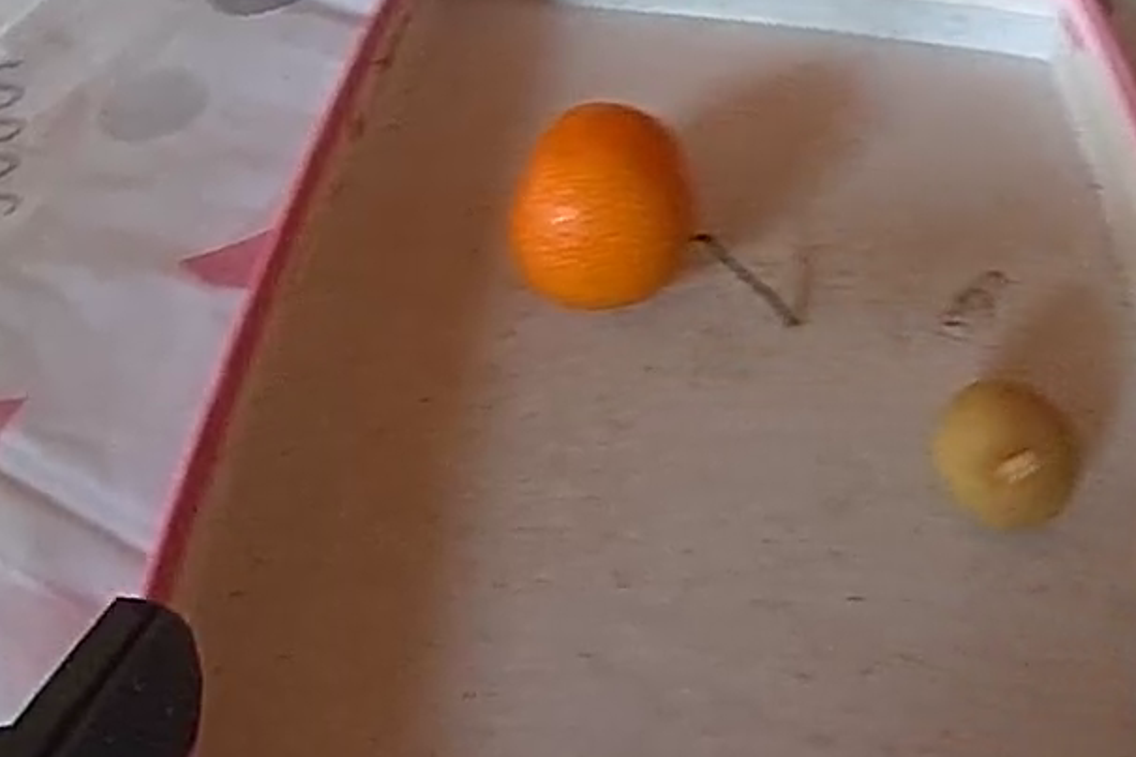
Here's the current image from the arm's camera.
If the image were mirrored left-to-right, which side would the orange at 604,207 be on relative to the small yellowish fruit at 1001,450, left or right?
A: left
B: right
=> B: right
Is the x-value of the orange at 604,207 larger than that of the small yellowish fruit at 1001,450 in the image?
A: yes
B: no
=> B: no
To set a cup down right next to the pink-rimmed tray at 750,651, which side of the image should it go on, left or right?
A: right
B: left
=> A: right
When adding a border on one side to centre the pink-rimmed tray at 750,651, which side is left without a border, right or left?
A: left
B: right
=> A: left
After applying np.flipud to the image, which would appear higher, the orange at 604,207 or the small yellowish fruit at 1001,450?
A: the orange
B: the small yellowish fruit
=> B: the small yellowish fruit
